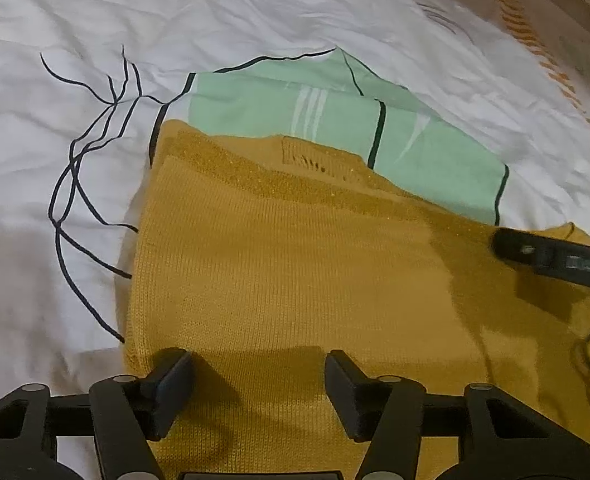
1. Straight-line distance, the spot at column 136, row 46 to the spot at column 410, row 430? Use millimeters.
288 mm
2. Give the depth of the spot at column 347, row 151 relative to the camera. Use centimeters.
25.6 cm
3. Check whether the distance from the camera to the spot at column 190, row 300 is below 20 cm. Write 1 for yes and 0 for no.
1
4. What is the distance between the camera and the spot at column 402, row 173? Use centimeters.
26.4 cm
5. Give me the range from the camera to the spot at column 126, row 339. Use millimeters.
138 mm
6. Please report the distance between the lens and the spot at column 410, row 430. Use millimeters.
79 mm
